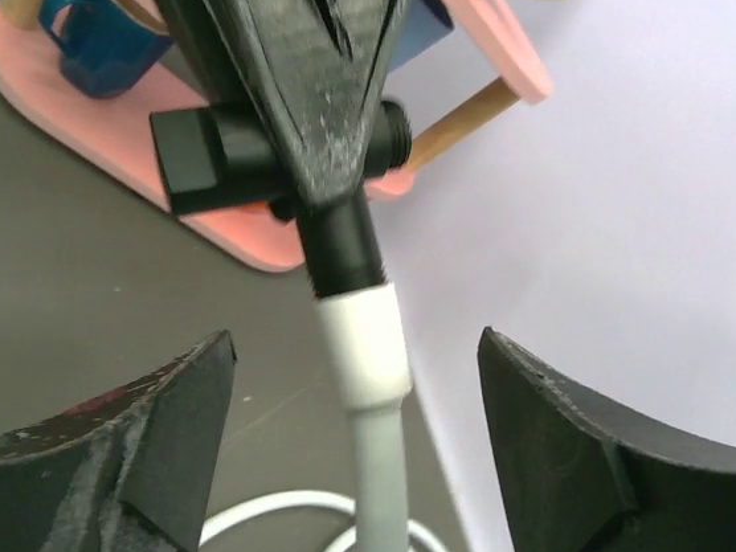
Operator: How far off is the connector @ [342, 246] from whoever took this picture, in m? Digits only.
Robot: 0.131
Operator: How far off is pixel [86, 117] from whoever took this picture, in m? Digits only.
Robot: 0.486
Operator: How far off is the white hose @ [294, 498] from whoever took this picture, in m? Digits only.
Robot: 0.491
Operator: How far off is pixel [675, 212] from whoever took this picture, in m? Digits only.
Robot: 0.602
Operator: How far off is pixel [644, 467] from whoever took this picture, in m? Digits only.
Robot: 0.060
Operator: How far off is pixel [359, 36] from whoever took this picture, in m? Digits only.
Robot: 0.122
